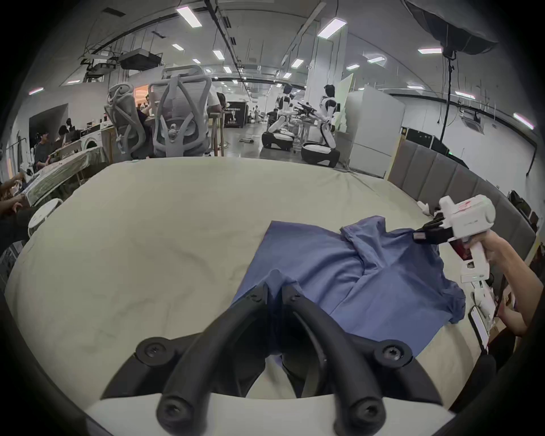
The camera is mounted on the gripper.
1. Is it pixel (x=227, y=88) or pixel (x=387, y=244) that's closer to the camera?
Pixel (x=387, y=244)
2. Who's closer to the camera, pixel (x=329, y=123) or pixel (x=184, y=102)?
Pixel (x=184, y=102)
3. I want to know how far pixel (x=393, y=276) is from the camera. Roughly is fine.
~267 millimetres
